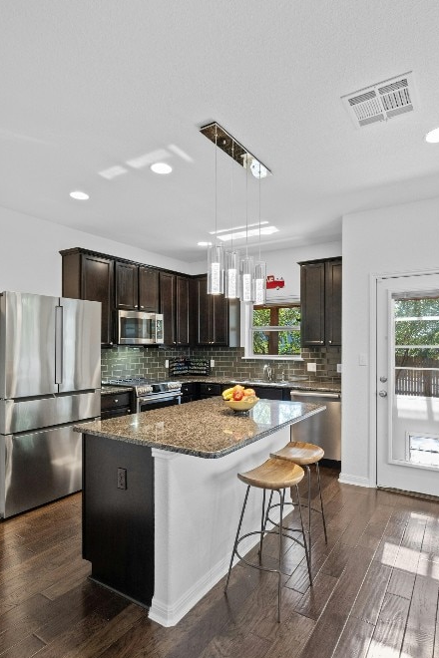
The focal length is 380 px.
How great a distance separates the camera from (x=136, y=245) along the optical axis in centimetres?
550

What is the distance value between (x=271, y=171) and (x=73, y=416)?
2.85 metres

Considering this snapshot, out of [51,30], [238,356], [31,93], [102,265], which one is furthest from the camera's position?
[238,356]

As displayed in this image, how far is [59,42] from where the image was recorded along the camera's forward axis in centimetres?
185

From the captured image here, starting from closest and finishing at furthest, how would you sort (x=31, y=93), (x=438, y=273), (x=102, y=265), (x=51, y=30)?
(x=51, y=30) → (x=31, y=93) → (x=438, y=273) → (x=102, y=265)

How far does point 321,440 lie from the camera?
14.7 ft

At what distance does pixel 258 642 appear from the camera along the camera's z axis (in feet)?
5.77

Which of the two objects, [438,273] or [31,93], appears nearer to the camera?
[31,93]

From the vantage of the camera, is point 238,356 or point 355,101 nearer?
point 355,101

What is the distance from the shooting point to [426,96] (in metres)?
2.16

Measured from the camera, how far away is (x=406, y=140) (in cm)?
260

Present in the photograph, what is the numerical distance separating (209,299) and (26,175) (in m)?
3.21

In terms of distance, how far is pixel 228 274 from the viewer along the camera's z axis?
2671 millimetres

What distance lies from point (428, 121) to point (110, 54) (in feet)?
6.17

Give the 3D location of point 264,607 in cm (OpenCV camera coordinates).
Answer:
(25, 151, 201)

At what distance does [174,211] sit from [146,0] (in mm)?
2453

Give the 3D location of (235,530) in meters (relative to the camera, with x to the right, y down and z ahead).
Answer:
(0.11, 1.36, 2.52)

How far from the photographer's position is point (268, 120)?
94.6 inches

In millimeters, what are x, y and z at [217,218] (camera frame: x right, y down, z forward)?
(-24, -1211, 4293)

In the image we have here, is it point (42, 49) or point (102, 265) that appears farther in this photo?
point (102, 265)

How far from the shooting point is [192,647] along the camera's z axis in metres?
1.73

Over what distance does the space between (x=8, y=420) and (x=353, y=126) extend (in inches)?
134

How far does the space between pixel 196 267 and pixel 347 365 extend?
136 inches
